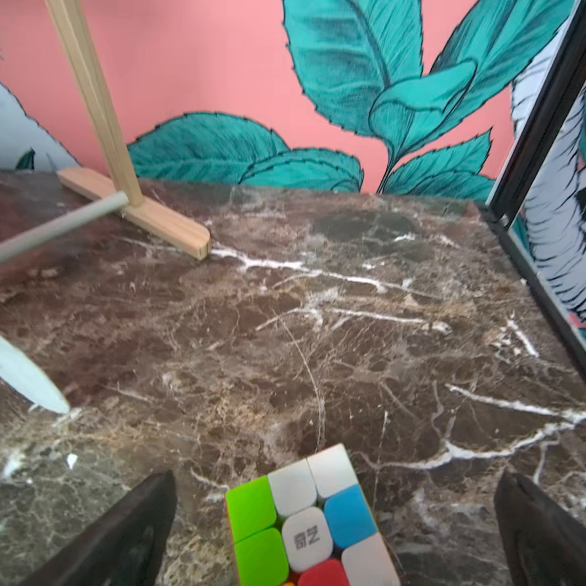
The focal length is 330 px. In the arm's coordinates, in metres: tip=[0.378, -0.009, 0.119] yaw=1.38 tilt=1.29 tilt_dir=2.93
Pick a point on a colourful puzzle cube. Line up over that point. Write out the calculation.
Colourful puzzle cube: at (309, 528)
Where the gripper would land: (322, 541)
Error right in the picture ≈ -0.006 m
Error up in the picture ≈ 0.004 m
Picture right, in the arm's axes = (cos(yaw), sin(yaw)) = (cos(1.38), sin(1.38)) = (0.190, 0.982)
Picture up, in the arm's axes = (-sin(yaw), cos(yaw)) = (-0.982, 0.190)
Move = error right · picture right + error up · picture up = -0.006 · (0.190, 0.982) + 0.004 · (-0.982, 0.190) = (-0.005, -0.005) m
New position = tip + move = (0.378, -0.009) + (-0.005, -0.005) = (0.373, -0.014) m
Length of the move = √((-0.005)² + (-0.005)²) = 0.007 m
Lined up to begin with (within 0.02 m)? 0.007 < 0.02, so yes
